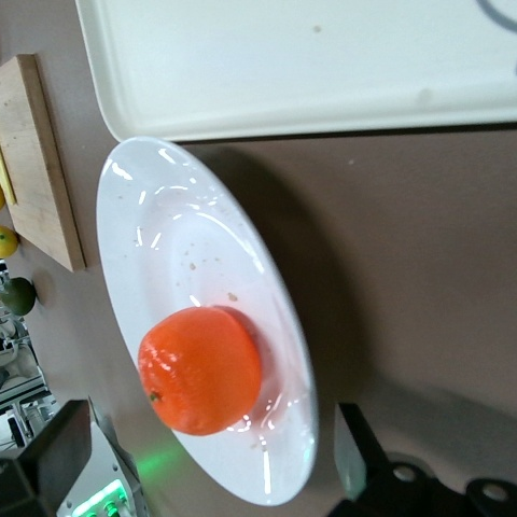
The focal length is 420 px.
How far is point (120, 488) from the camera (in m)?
0.63
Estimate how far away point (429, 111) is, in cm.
12.8
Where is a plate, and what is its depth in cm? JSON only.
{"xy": [180, 245], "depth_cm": 26.8}
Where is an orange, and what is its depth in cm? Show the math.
Pixel: (199, 360)
Edge pixels: (174, 313), (227, 425)
Apparent span = sqrt((227 - 174)^2 + (425 - 313)^2) = 124 px
Actual span: about 6.7 cm
Depth = focal length * actual span / apparent span = 420 * 6.7 / 124 = 22.7 cm
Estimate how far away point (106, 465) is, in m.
0.66
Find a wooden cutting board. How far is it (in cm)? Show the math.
Pixel: (41, 212)
Edge pixels: (4, 64), (51, 256)
Apparent span = sqrt((51 - 4)^2 + (256 - 64)^2) = 198 px
Actual span: about 23.6 cm
Depth = focal length * actual span / apparent span = 420 * 23.6 / 198 = 50.1 cm
